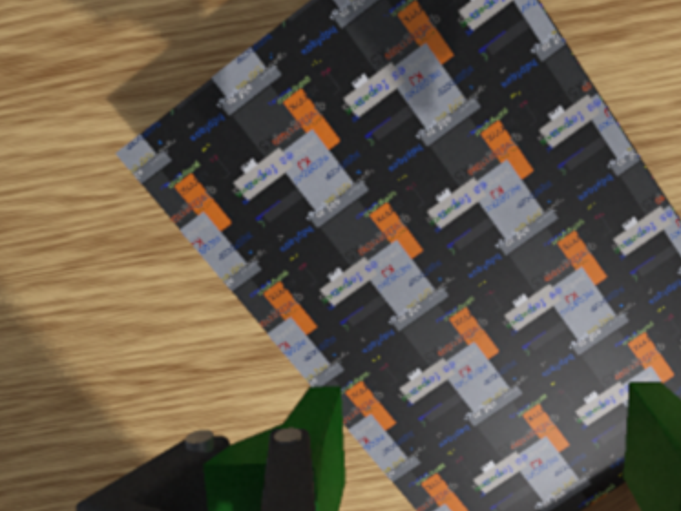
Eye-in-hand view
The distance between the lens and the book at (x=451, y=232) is 23.0 centimeters.
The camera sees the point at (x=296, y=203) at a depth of 23.4 centimeters.
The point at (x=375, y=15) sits 21.6 centimeters from the camera.
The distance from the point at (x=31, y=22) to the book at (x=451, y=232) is 18.1 centimeters.
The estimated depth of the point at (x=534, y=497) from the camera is 25.1 centimeters.
